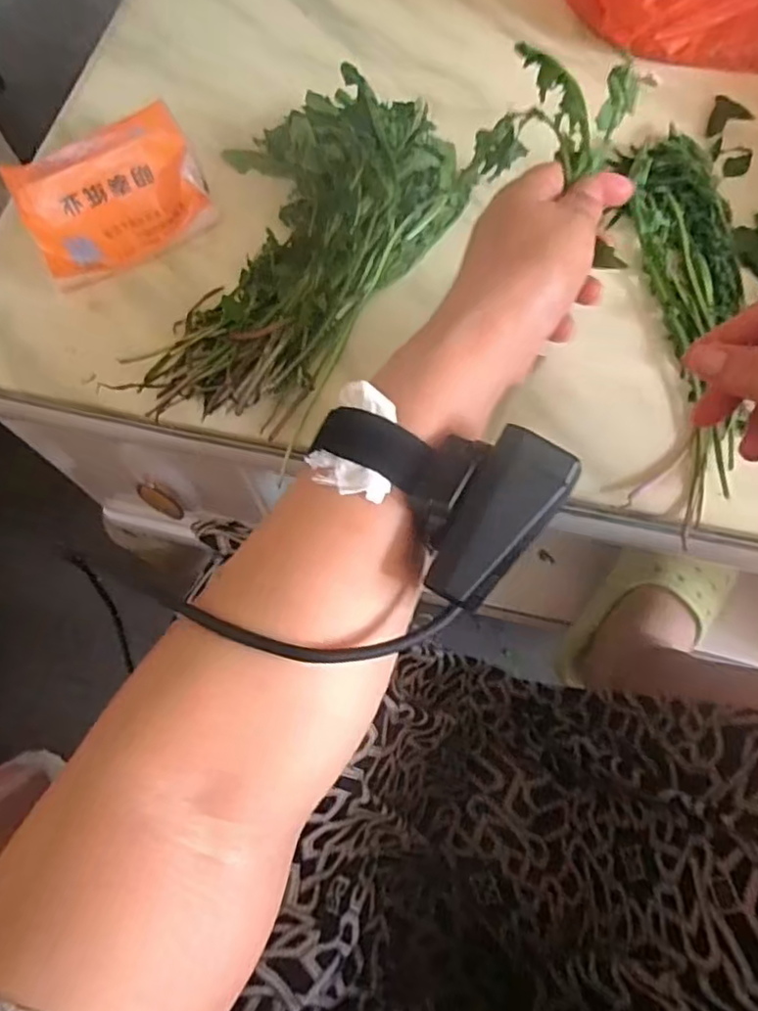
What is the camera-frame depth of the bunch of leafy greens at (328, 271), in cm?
44.8
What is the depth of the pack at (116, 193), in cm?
46.0
